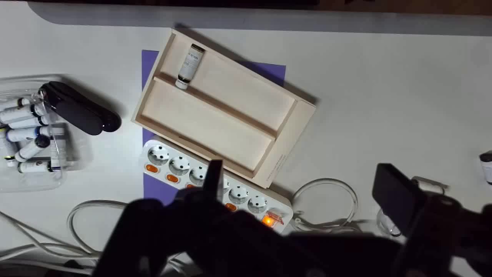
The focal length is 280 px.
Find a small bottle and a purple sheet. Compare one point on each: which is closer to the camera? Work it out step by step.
Small bottle: pixel (189, 66), depth ≈ 48.2 cm
Purple sheet: pixel (162, 190), depth ≈ 58.3 cm
Depths: 48.2 < 58.3
Closer to the camera: small bottle
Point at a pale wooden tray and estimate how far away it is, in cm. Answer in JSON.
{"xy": [286, 142], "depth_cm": 52.5}
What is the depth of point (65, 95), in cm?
48.7
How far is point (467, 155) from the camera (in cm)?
55.4
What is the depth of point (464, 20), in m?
0.472
